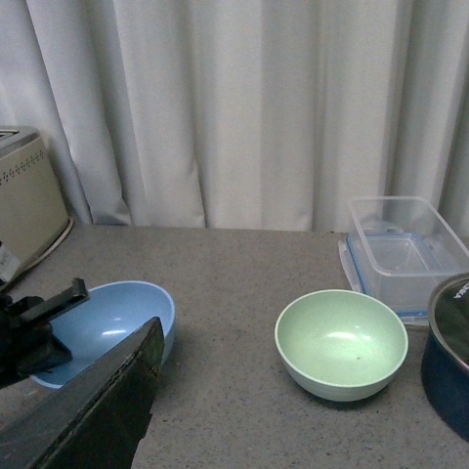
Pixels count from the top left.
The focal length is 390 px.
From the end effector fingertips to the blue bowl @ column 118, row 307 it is 38cm.
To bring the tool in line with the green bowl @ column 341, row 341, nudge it right.
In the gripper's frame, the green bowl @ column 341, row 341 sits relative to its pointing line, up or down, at 25cm down.
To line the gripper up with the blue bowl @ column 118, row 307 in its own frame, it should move 19cm left and 21cm down.
